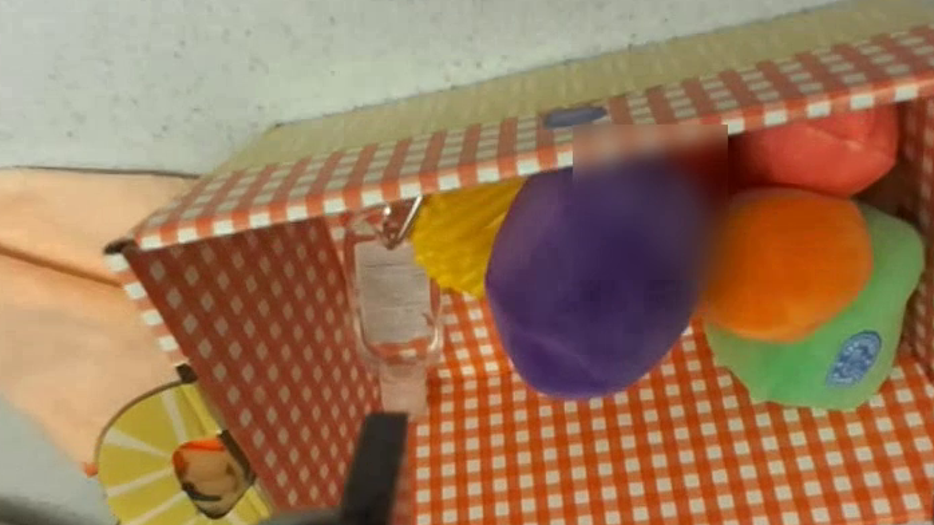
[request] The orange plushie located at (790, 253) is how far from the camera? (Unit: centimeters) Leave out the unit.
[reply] 29.2
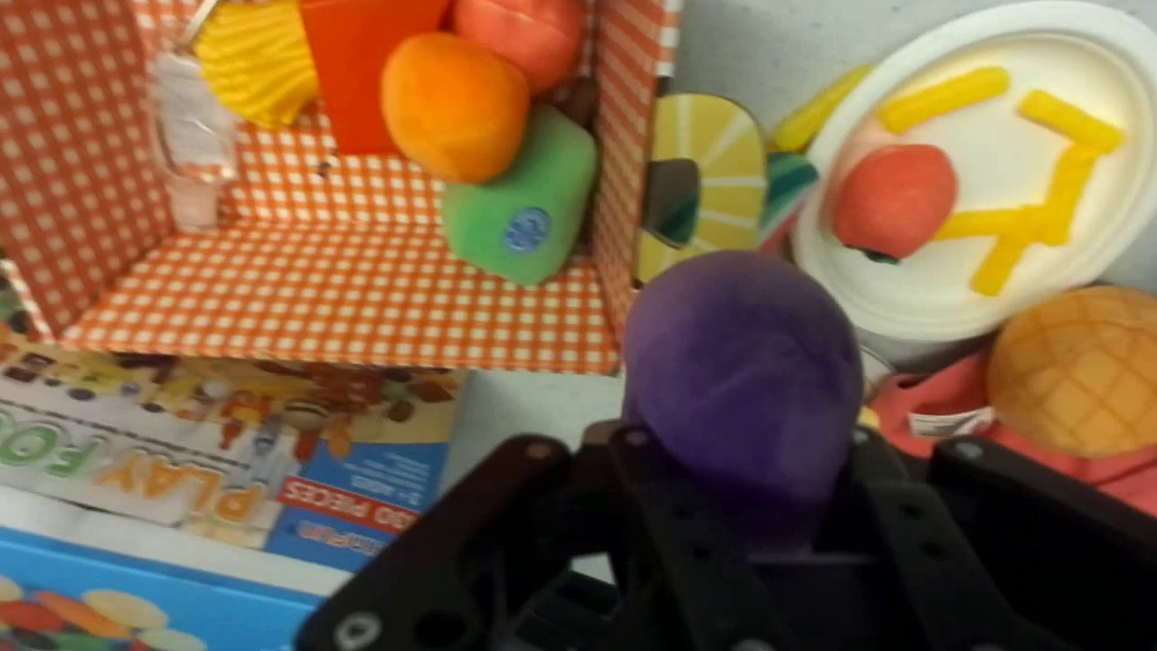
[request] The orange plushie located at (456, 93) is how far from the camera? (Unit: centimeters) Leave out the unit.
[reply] 23.6
